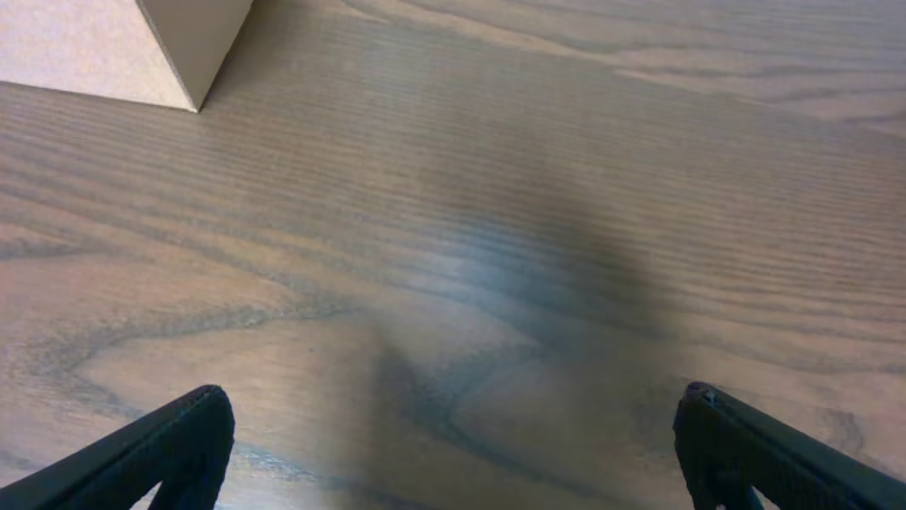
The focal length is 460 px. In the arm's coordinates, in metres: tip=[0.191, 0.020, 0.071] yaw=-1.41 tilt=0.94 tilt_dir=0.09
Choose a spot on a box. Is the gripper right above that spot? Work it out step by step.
Box: pixel (133, 50)
Where the gripper would land: (426, 460)
Error right in the picture ≈ -0.139 m
Error up in the picture ≈ 0.162 m
Picture right, in the arm's axes = (cos(yaw), sin(yaw)) = (cos(-1.41), sin(-1.41)) = (0.160, -0.987)
Picture up, in the arm's axes = (-sin(yaw), cos(yaw)) = (0.987, 0.160)
Move = error right × picture right + error up × picture up = -0.139 × (0.160, -0.987) + 0.162 × (0.987, 0.160) = (0.138, 0.163) m
Target = tip + move = (0.191, 0.020) + (0.138, 0.163) = (0.329, 0.183) m
Distance to move = √(0.138² + 0.163²) = 0.214 m
Lined up (within 0.02 m)? 0.214 ≥ 0.02, so no
